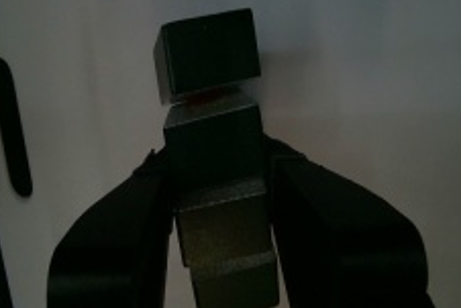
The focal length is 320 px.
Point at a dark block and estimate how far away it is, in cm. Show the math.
Location: (210, 62)
Edges: (165, 63), (255, 47)
Size in pixels = sqrt((255 - 165)^2 + (63 - 47)^2) = 91 px
Actual size: about 3.2 cm
Distance = focal length * actual size / size in pixels = 320 * 3.2 / 91 = 11.3 cm
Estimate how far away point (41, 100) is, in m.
0.216
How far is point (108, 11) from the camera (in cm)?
19.5
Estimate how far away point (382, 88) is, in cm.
17.0
